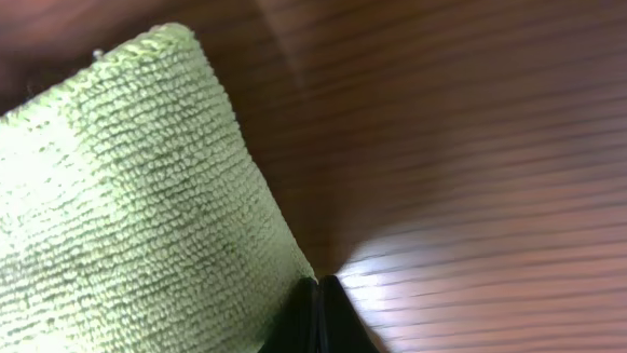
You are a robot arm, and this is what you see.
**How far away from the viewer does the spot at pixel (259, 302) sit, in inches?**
3.2

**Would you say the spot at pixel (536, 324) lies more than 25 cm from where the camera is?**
nope

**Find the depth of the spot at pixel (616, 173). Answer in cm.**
8.1

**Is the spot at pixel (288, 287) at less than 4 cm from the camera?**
nope

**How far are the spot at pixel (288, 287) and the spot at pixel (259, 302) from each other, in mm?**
8

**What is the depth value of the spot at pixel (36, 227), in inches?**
3.0

